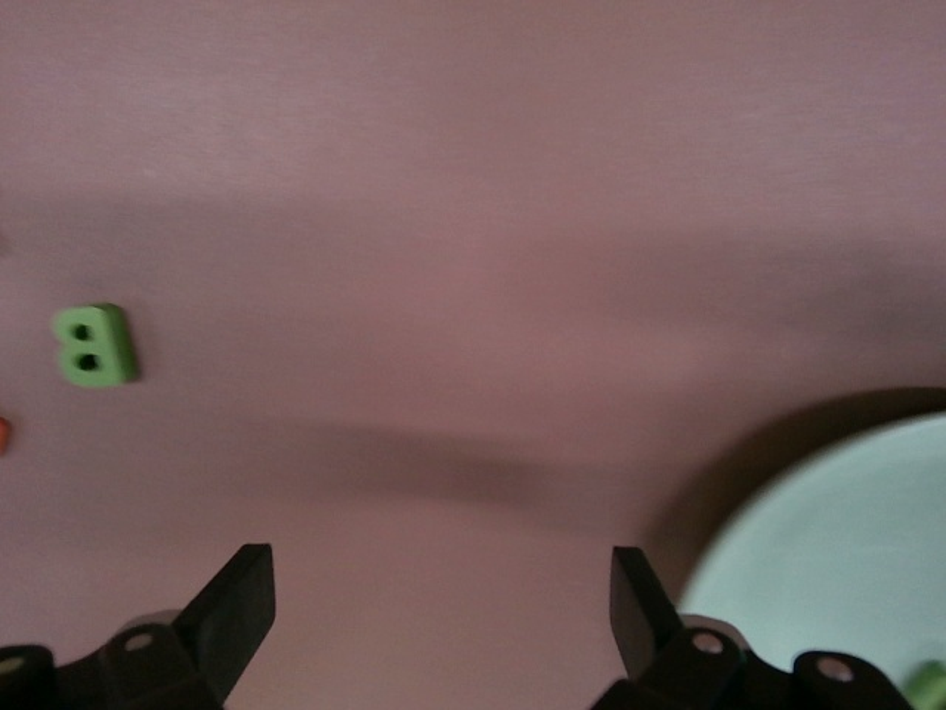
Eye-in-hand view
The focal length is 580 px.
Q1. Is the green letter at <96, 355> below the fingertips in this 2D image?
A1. No.

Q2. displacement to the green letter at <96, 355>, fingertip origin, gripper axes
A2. Left 13.6 centimeters; up 5.9 centimeters; forward 5.9 centimeters.

